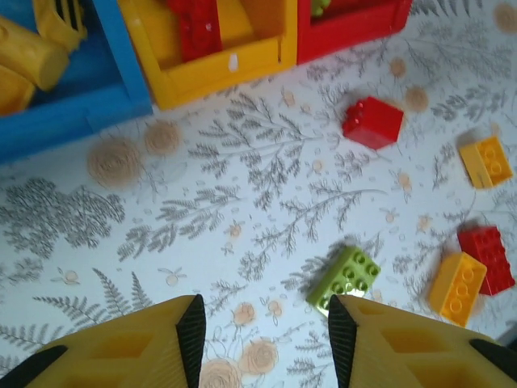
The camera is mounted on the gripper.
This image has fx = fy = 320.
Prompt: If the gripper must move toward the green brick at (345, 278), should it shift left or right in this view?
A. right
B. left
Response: A.

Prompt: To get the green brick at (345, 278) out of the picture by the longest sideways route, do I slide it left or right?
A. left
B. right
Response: A.

